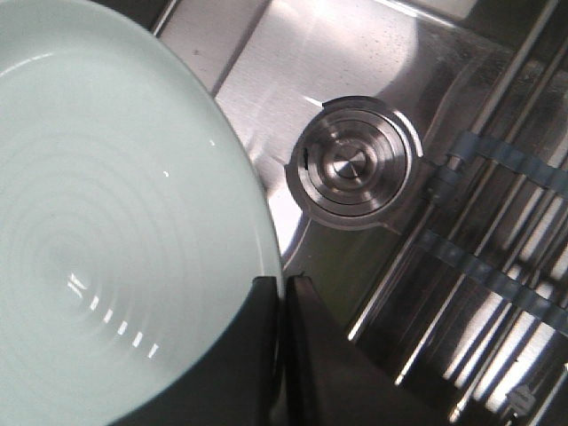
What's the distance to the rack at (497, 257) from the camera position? 271 mm
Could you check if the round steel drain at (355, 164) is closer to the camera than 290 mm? No
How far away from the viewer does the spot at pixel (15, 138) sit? 158 mm
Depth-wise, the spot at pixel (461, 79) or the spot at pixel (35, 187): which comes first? The spot at pixel (35, 187)
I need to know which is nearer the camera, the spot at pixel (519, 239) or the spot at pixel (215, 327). The spot at pixel (215, 327)
